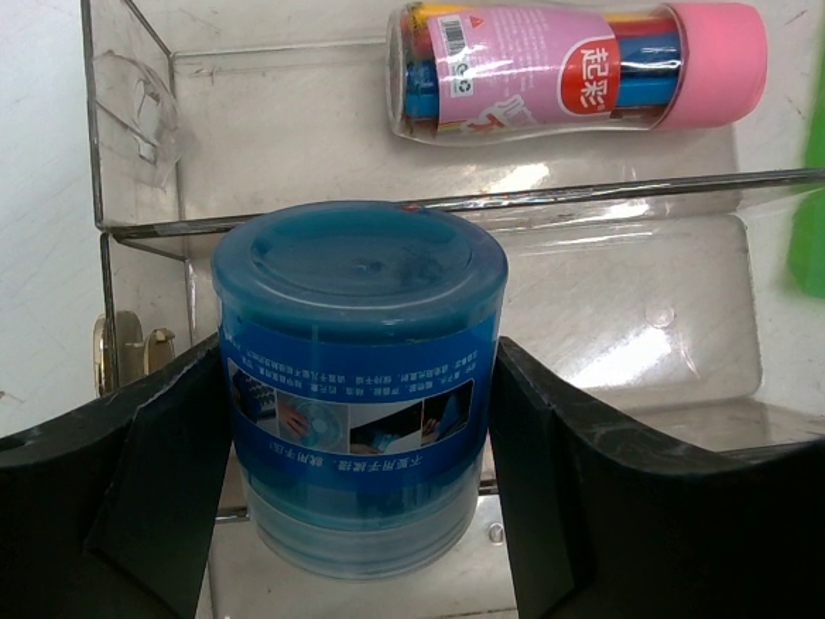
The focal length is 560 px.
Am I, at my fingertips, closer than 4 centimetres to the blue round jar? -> nope
